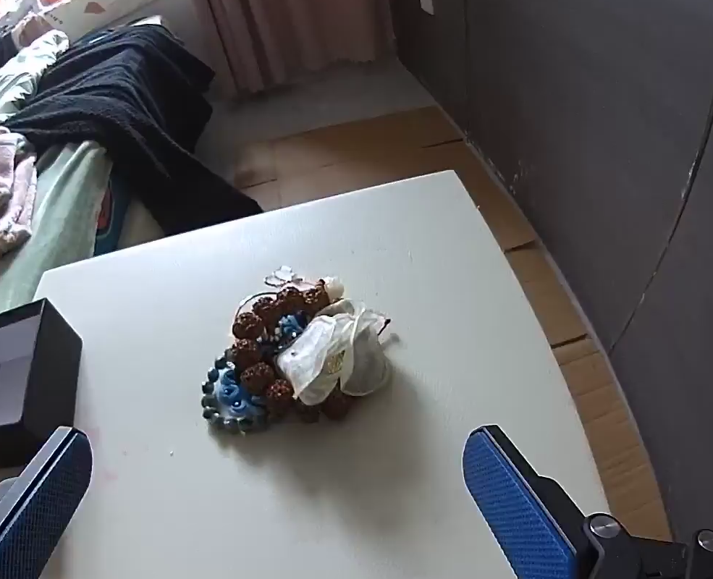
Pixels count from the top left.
> quick q: the white bench at x=342, y=530 under 400 mm from the cam?
A. Yes
B. No
A
> how far the white bench at x=342, y=530 from the spot at pixel x=407, y=219
A. 243 mm
B. 813 mm
C. 444 mm
A
> distance from camera to the spot at pixel x=87, y=536?
A. 74 mm
B. 125 mm
C. 213 mm
D. 362 mm
C
> Estimate how far from the lens the spot at pixel x=222, y=329 is.
A. 145 mm
B. 317 mm
C. 67 mm
B
> From this vantage point, how far off is the spot at pixel x=83, y=35?
A. 1239 mm
B. 652 mm
A
